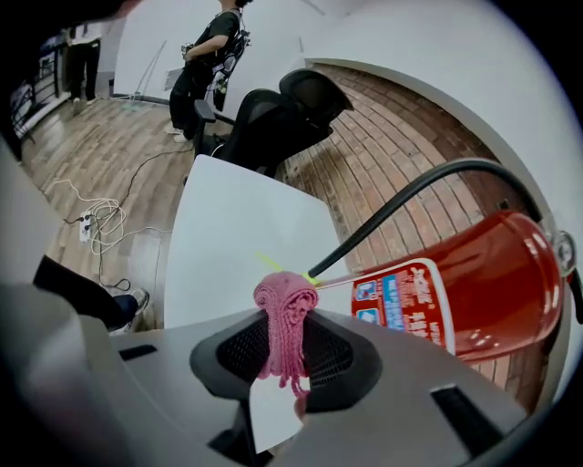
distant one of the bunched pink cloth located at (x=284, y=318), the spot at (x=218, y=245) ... The spot at (x=218, y=245).
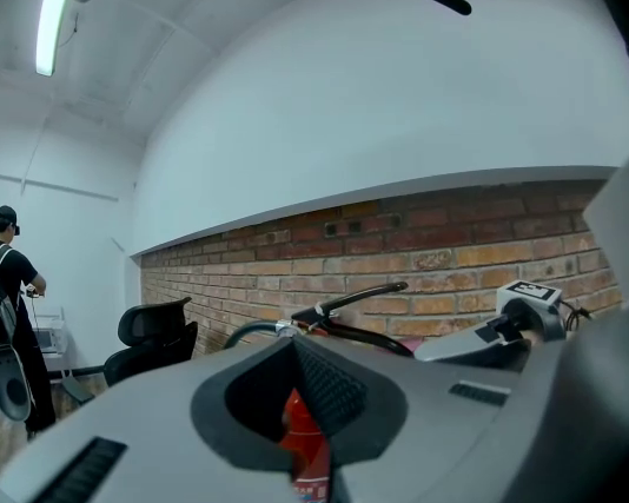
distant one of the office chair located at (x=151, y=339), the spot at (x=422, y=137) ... The office chair located at (x=151, y=339).
